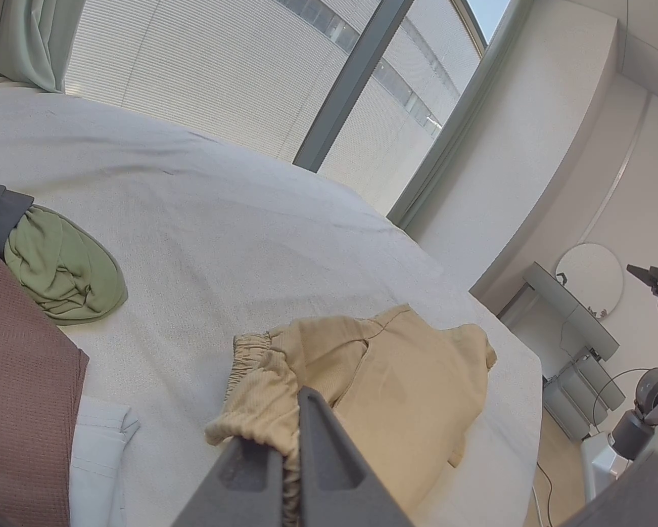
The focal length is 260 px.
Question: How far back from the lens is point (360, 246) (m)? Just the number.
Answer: 0.767

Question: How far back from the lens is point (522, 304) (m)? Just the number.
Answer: 2.144

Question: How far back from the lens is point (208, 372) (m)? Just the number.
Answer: 0.211

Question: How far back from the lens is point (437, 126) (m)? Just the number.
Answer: 1.906

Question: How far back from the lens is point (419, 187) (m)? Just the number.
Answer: 1.998

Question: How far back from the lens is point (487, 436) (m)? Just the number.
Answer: 0.360

